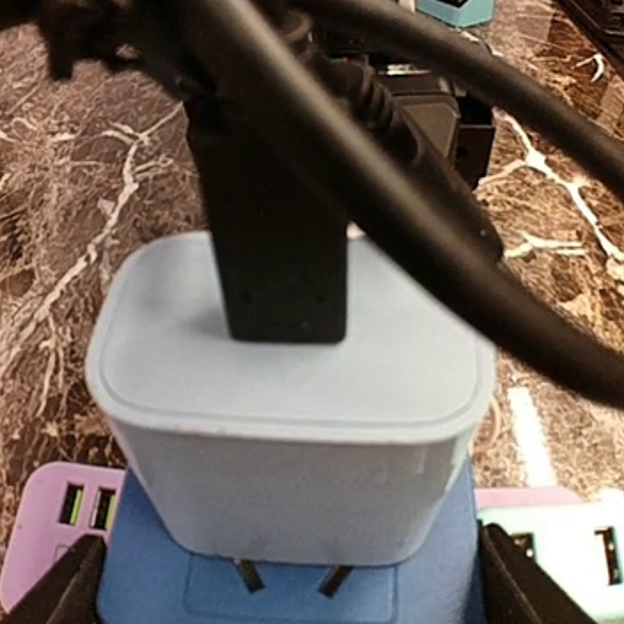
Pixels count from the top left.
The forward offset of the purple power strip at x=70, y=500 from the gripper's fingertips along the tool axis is 5 cm.
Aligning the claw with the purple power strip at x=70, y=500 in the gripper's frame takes 6 cm to the left and 4 cm down.
